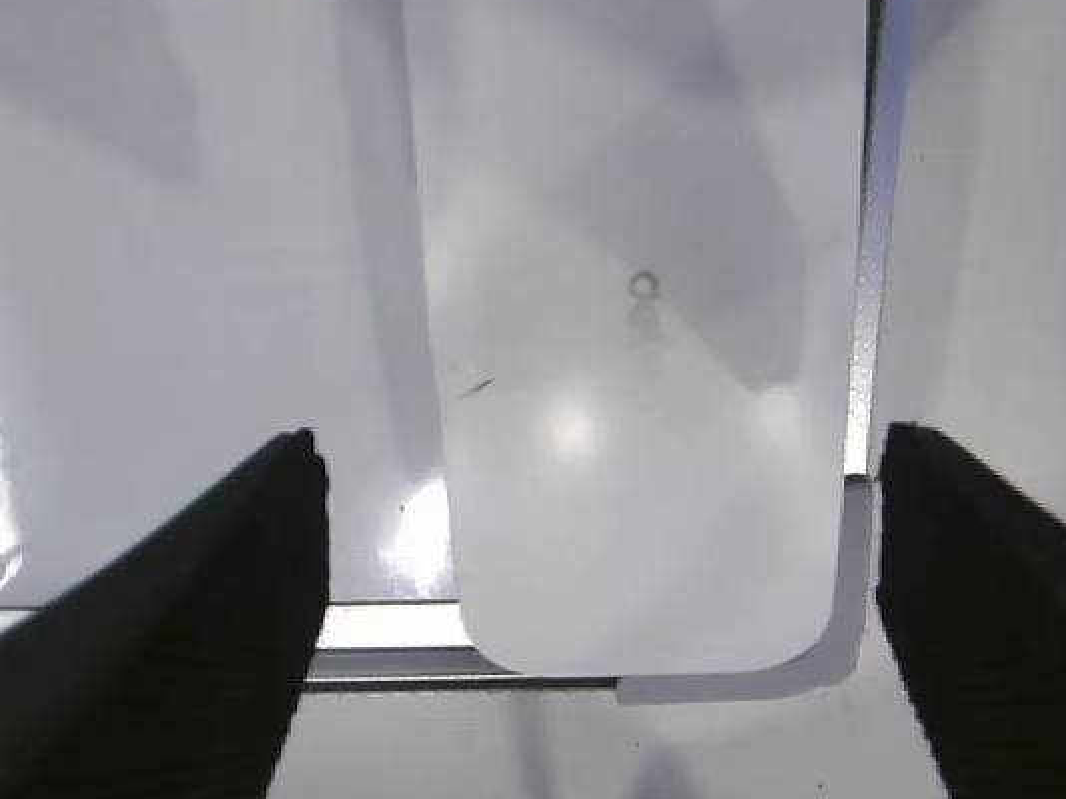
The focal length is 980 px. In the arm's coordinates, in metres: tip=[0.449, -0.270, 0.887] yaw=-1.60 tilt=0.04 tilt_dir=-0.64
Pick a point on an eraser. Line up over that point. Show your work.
Eraser: pixel (637, 252)
Spot straight below the gripper: (595, 396)
Gap right in the picture: about 0.005 m
Gap up in the picture: about 0.021 m
Picture right, in the arm's axes = (cos(yaw), sin(yaw)) = (cos(-1.60), sin(-1.60)) = (-0.029, -1.000)
Picture up, in the arm's axes = (-sin(yaw), cos(yaw)) = (1.000, -0.029)
Move = gap right * picture right + gap up * picture up = 0.005 * (-0.029, -1.000) + 0.021 * (1.000, -0.029) = (0.021, -0.006) m
Goal = tip + move = (0.449, -0.270) + (0.021, -0.006) = (0.470, -0.276) m
Distance to move = sqrt(0.021^2 + (-0.006)^2) = 0.022 m
Lined up to begin with (within 0.02 m)? 0.022 >= 0.02, so no
